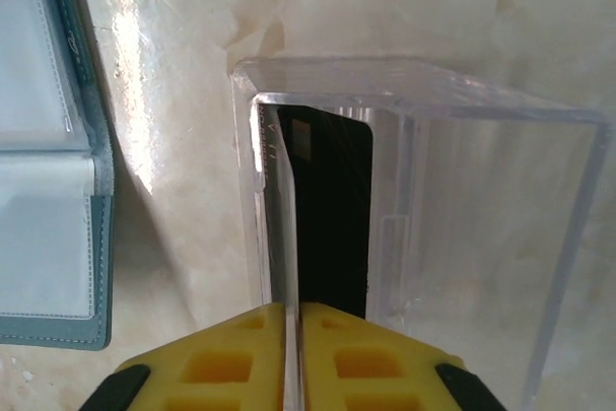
The in-plane displacement between the gripper axis and the card holder near (40,156) amounts to 9.6 centimetres to the left and 1.2 centimetres up.
The scene depth at the card holder near (40,156) is 15.0 centimetres.
